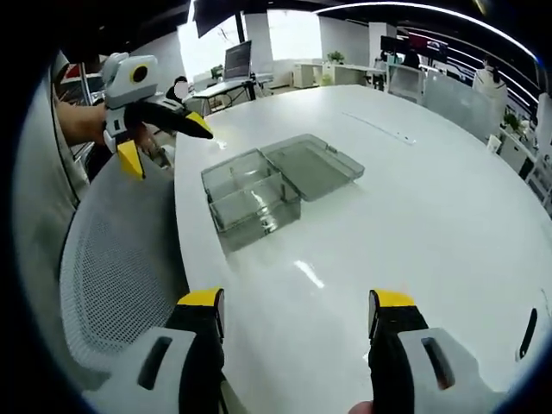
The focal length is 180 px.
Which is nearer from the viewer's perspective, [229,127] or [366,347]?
[366,347]

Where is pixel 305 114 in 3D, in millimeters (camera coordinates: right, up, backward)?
(51, 330, -562)

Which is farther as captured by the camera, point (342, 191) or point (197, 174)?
point (197, 174)

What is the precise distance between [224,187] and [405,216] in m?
0.324

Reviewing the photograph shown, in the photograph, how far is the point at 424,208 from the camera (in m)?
0.254

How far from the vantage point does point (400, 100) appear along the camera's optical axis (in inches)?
30.00

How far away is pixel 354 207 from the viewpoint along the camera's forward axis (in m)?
0.270

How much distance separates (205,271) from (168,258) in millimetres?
88

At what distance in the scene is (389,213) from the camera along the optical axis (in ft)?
0.839

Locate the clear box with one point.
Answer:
[251,197]

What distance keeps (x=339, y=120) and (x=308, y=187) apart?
0.364 metres

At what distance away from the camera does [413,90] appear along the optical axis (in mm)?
1360

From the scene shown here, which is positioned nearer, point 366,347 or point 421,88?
point 366,347

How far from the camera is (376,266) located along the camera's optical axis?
0.203 m

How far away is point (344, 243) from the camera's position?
0.759 feet

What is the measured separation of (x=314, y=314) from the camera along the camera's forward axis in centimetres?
17.5

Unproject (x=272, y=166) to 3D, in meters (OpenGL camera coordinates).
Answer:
(-0.029, 0.072, -0.290)

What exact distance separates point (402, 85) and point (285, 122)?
1983 mm
